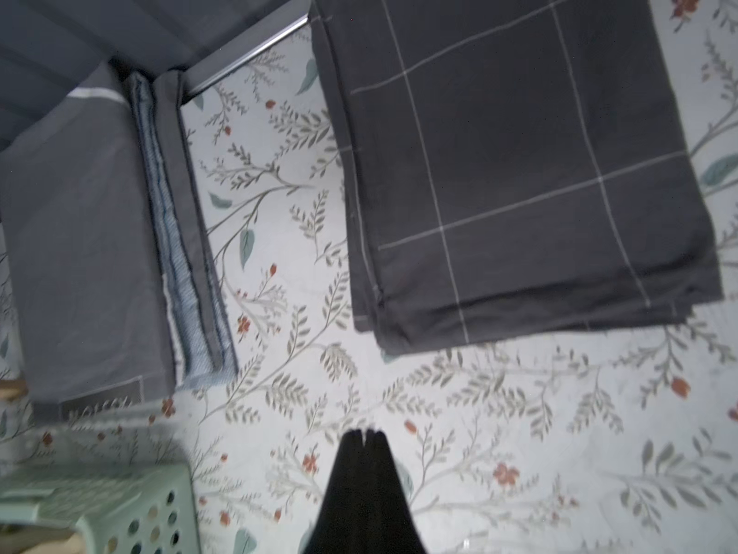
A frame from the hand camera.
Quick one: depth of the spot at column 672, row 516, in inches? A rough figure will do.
7
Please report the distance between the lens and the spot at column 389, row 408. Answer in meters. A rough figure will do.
0.23
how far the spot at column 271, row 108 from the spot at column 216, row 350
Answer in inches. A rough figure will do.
8
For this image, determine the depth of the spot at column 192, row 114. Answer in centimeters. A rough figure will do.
28
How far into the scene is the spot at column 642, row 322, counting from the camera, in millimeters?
170
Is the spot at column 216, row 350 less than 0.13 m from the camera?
Nope.
